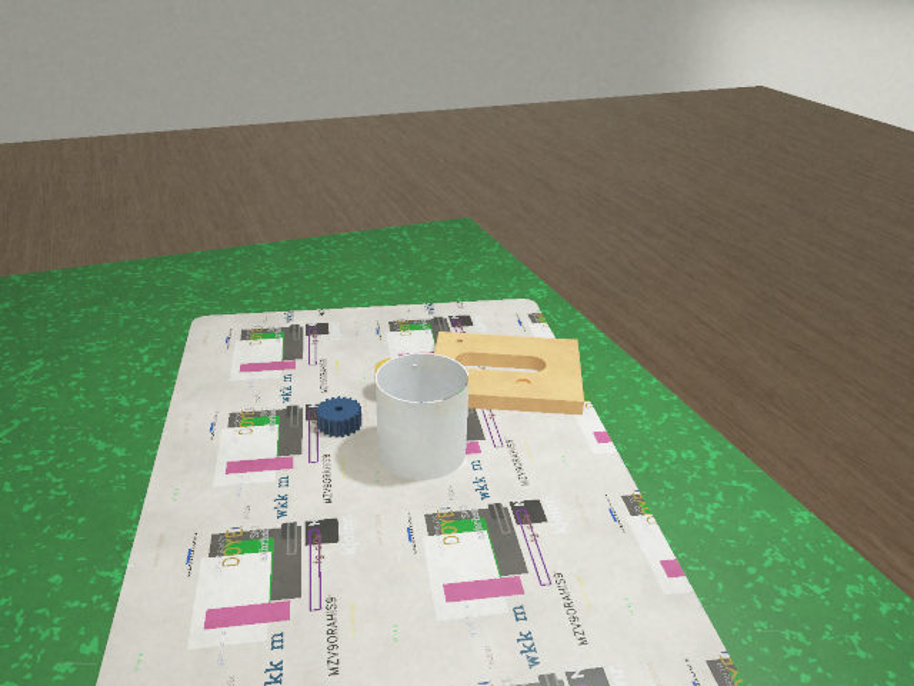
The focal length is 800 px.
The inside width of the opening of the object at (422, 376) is 7.3cm.
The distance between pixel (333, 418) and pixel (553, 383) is 20.7cm.
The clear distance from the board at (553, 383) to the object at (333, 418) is 6.3cm.
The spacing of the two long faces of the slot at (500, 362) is 3.1cm.
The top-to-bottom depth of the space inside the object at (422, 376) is 7.3cm.
